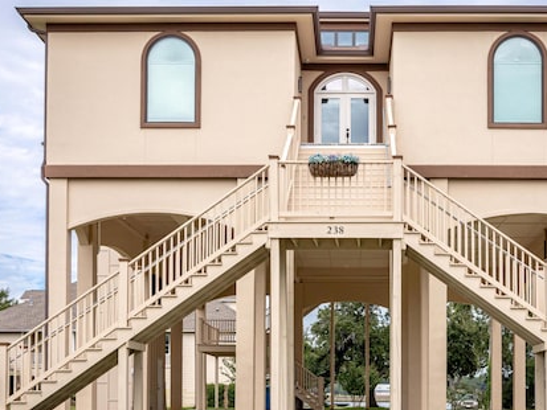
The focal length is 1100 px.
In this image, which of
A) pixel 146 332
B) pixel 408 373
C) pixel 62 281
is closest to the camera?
pixel 146 332

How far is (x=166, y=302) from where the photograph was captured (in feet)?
64.0

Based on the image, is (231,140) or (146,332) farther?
(231,140)

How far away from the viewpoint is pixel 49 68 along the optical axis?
24.6 m

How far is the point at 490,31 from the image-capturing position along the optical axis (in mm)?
24107

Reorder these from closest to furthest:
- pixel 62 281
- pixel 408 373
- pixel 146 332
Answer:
pixel 146 332 → pixel 62 281 → pixel 408 373

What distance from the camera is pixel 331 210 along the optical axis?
1888 centimetres

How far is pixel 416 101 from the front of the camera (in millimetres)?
24119

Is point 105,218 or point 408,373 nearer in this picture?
point 105,218

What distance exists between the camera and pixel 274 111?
24.2 metres

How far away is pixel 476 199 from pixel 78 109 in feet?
29.2

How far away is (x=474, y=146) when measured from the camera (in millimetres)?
23784

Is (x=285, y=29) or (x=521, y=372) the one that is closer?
(x=285, y=29)

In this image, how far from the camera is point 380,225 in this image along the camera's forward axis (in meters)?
18.5

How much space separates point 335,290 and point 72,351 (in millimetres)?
16036

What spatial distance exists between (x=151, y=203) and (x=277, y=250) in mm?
5970

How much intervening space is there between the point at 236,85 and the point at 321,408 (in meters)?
12.9

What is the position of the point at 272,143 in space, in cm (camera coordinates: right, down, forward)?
(-3, -135, 2407)

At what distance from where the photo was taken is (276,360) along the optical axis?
18.7 meters

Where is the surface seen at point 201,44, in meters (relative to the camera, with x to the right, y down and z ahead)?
(-1.58, -3.56, 24.43)

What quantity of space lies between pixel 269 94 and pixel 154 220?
16.8 ft

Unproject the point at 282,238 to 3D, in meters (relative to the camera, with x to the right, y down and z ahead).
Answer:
(0.16, 0.58, 18.81)

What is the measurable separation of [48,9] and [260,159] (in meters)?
5.64
